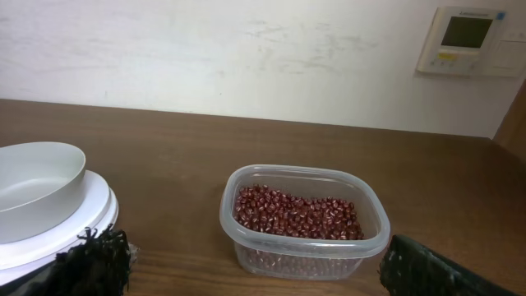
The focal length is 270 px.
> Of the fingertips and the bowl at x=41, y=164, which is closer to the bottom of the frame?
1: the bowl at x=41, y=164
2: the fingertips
2
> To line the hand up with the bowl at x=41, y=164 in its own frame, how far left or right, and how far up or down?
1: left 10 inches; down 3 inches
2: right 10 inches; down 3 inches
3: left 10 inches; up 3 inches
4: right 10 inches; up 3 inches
1
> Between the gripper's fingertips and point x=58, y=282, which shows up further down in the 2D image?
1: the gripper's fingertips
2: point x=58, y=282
2
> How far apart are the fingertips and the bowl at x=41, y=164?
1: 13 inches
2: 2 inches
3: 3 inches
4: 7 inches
1
